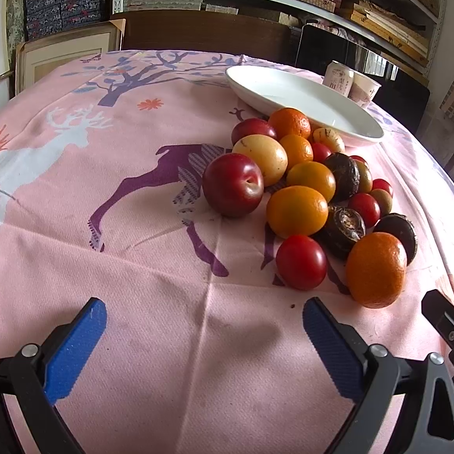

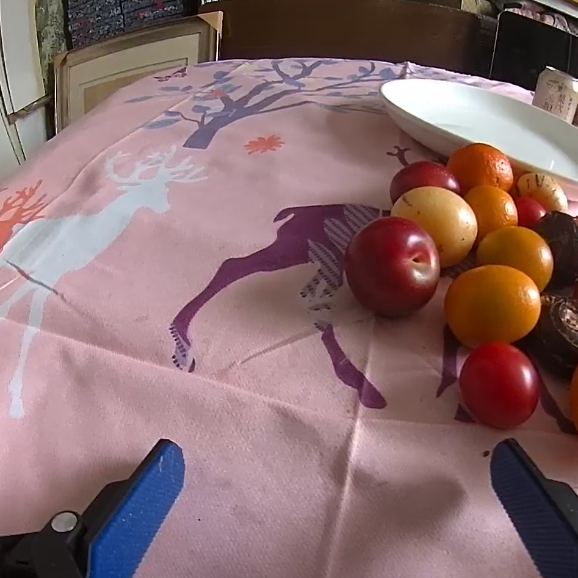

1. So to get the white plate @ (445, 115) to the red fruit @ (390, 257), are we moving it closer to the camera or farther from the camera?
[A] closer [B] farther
A
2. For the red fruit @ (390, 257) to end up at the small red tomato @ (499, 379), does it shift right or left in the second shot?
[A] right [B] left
A
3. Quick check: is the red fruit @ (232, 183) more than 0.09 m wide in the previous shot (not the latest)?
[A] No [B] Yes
A
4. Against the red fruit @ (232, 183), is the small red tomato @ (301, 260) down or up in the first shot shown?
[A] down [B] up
A
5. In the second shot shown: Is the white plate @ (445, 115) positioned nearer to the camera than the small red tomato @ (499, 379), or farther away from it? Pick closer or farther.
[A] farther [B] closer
A
